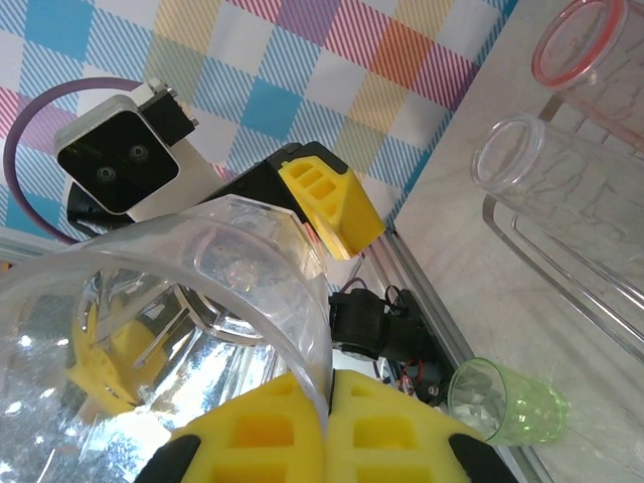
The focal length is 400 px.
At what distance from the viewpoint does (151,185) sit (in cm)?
20.1

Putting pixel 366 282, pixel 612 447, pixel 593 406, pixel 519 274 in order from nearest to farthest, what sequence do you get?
pixel 612 447, pixel 593 406, pixel 519 274, pixel 366 282

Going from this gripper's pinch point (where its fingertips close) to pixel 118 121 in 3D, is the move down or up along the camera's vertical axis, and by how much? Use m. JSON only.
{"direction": "up", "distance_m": 0.090}

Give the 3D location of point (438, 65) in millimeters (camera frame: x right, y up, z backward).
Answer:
(216, 316, -703)

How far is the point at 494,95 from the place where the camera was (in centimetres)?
59.7

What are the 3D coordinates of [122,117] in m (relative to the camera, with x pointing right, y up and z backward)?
(-0.088, 0.057, -0.177)

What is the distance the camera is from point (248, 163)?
2.432ft

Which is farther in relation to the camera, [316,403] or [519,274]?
[519,274]

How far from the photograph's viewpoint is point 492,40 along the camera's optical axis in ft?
2.278

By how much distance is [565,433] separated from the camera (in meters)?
0.346

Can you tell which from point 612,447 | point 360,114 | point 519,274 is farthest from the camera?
point 360,114

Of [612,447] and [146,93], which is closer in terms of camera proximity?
[146,93]

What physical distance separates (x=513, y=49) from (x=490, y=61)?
51mm

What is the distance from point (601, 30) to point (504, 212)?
285mm

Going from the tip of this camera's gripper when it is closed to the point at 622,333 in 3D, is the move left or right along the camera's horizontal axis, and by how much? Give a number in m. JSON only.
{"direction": "right", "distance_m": 0.254}

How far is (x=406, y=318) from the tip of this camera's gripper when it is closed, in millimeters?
506

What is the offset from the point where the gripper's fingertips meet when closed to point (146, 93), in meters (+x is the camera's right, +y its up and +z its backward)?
(-0.080, 0.104, -0.088)

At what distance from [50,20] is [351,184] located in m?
0.684

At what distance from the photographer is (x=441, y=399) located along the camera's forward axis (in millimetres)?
498

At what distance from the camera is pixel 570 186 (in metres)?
0.402

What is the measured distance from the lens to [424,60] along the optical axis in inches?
27.40

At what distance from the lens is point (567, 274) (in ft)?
1.245

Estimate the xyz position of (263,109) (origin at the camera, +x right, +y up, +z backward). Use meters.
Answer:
(-0.096, 0.237, -0.698)

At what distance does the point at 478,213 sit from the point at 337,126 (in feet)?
1.031

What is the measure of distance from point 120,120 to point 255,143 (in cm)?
56.3

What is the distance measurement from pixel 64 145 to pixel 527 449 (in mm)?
442

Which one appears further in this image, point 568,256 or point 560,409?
point 568,256
